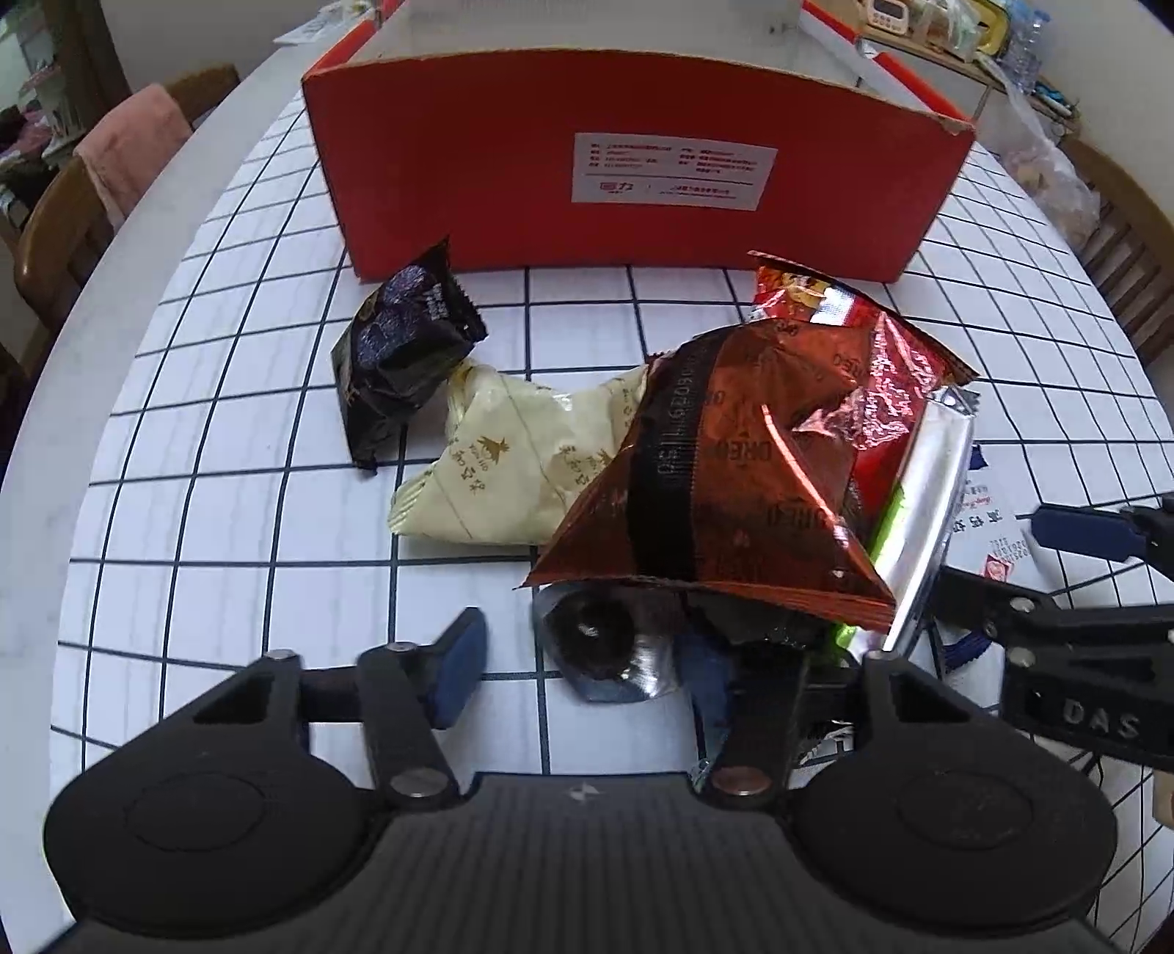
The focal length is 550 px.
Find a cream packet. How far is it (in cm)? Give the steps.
Pixel: (514, 470)
Opposite edges: (514, 545), (519, 378)
Apparent span = sqrt((519 - 514)^2 + (545 - 378)^2) = 167 px
Physical span ≈ 4.9 cm
Depth = focal length * physical span / apparent span = 550 * 4.9 / 167 = 16.1 cm
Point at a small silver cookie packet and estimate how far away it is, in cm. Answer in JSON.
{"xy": [610, 646], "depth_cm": 15.2}
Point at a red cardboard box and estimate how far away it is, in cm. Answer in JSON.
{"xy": [639, 162], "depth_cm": 18.7}
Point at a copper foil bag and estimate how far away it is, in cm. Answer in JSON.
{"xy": [734, 478], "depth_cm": 11.0}
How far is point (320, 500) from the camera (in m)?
0.186
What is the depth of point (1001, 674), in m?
0.161
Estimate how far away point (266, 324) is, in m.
0.225
